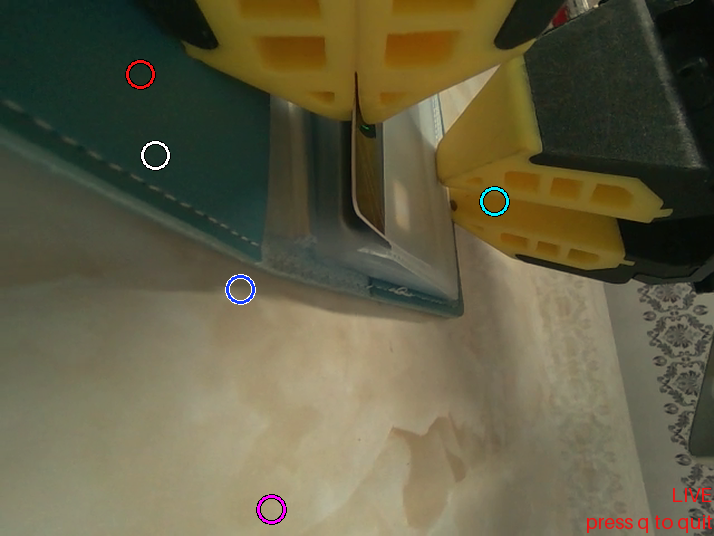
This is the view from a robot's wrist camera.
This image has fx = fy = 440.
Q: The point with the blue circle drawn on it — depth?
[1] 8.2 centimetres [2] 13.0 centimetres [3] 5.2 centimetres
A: [1] 8.2 centimetres
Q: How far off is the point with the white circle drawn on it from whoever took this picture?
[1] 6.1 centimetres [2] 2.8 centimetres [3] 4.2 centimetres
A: [1] 6.1 centimetres
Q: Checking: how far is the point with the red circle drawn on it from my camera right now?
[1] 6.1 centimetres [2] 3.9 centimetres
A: [1] 6.1 centimetres
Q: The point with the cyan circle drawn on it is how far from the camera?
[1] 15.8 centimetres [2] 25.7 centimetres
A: [1] 15.8 centimetres
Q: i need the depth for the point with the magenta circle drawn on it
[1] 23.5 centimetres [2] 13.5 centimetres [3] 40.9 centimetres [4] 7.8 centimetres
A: [4] 7.8 centimetres
